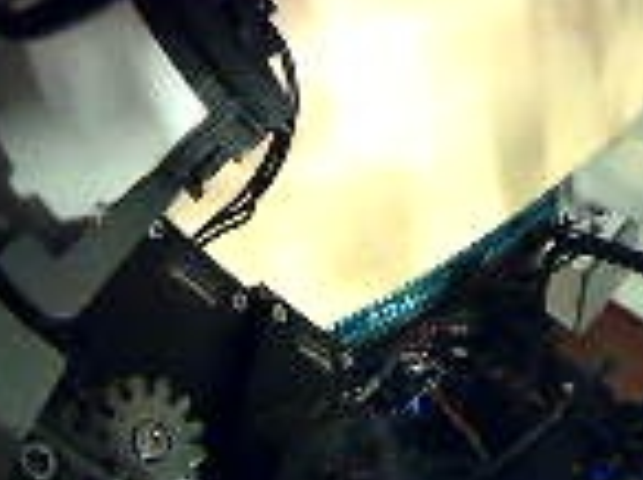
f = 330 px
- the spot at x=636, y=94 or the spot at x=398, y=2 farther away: The spot at x=636, y=94
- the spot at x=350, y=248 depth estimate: 227 millimeters
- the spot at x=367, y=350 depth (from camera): 380 millimeters
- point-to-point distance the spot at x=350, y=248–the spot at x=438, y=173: 78 millimeters
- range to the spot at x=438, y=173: 218 millimeters
